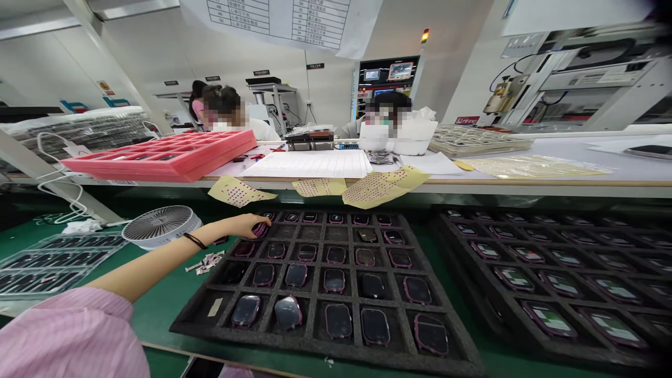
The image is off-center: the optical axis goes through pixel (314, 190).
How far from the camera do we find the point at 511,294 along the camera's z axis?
0.270 m

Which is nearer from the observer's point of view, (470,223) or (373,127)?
(470,223)

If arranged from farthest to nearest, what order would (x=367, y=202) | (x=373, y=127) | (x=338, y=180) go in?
1. (x=373, y=127)
2. (x=367, y=202)
3. (x=338, y=180)

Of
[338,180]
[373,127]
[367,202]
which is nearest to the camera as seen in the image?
[338,180]

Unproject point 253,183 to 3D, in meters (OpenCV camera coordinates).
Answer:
(-0.154, -0.022, 0.423)

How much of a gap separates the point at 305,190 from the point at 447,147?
410 mm

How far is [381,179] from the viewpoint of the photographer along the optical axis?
354mm

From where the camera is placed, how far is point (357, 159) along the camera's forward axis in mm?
452

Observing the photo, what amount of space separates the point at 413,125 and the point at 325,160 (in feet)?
0.824

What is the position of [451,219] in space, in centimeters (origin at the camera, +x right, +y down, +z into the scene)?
(36.2, 10.1, 44.2)

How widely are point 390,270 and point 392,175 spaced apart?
246mm

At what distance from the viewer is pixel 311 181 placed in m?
0.388

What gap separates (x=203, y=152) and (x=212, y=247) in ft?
1.167

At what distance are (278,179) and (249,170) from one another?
3.52 inches

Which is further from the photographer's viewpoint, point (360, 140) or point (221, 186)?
point (360, 140)

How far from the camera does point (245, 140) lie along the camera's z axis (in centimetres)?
57.0

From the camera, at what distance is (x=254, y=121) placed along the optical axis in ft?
3.860

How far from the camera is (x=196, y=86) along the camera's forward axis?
6.032 ft

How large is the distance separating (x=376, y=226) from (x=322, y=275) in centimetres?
21.2

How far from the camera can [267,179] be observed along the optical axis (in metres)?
0.404

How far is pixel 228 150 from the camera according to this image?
19.70 inches

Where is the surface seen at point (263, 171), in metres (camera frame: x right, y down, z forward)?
(-0.126, -0.062, 0.414)

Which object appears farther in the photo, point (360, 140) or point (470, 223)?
point (360, 140)
